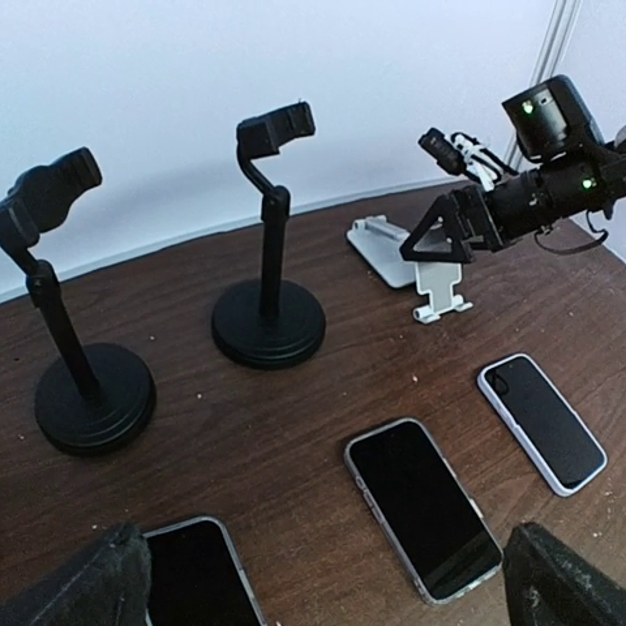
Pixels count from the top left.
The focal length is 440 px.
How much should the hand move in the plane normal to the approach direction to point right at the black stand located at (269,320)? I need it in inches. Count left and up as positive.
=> 2, -3
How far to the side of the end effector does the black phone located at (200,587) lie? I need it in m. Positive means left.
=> 0.09
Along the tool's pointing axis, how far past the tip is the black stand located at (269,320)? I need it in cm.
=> 32
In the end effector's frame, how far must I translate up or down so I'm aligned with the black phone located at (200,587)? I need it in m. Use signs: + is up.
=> -0.18
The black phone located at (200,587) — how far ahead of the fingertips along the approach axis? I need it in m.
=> 0.09
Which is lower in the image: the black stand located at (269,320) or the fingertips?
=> the fingertips
